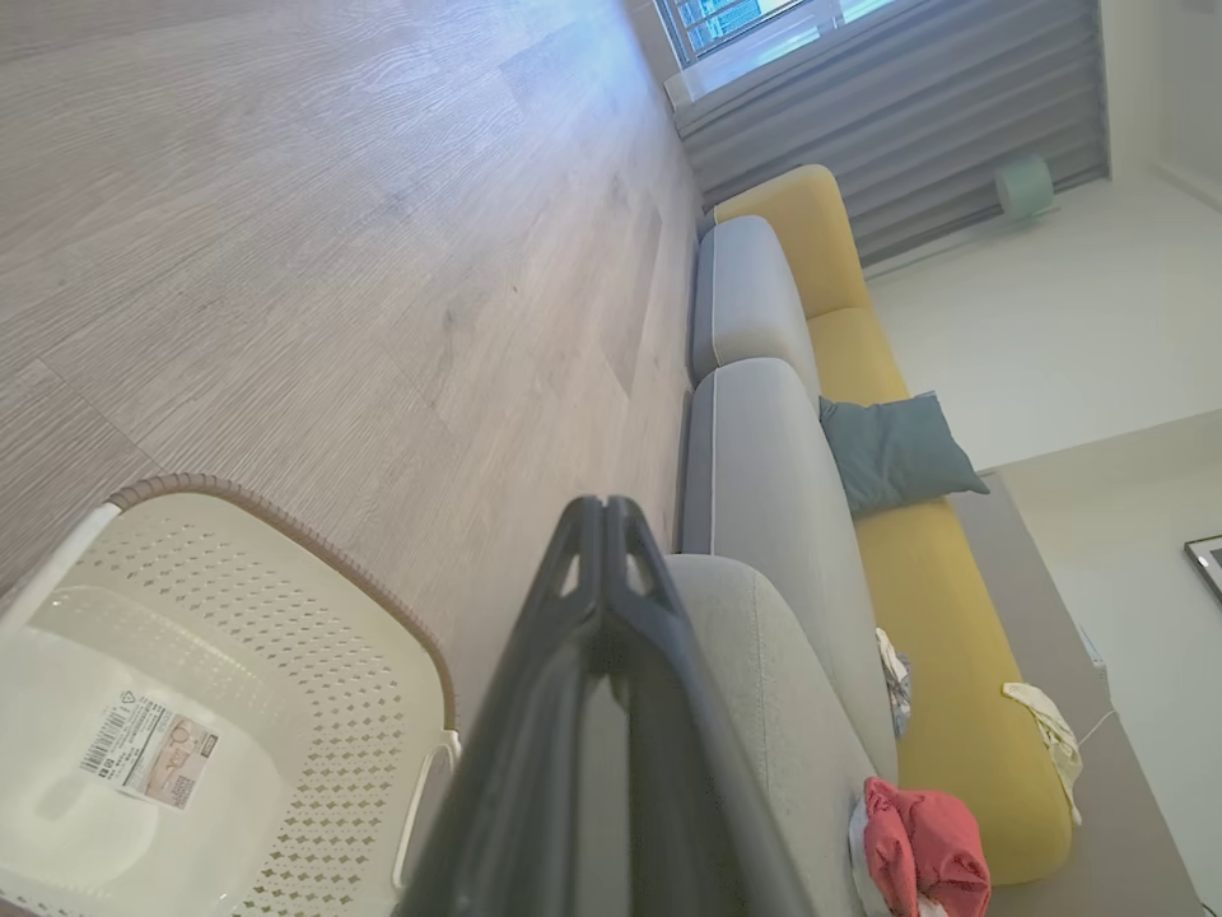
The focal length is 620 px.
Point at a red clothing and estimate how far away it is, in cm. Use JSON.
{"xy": [926, 861], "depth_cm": 56.4}
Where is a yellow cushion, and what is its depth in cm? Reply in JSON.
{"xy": [971, 746], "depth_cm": 139.3}
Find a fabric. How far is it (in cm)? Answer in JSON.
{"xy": [904, 462], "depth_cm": 198.1}
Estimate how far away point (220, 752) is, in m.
0.458
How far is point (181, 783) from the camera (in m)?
0.429
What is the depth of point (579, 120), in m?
1.833
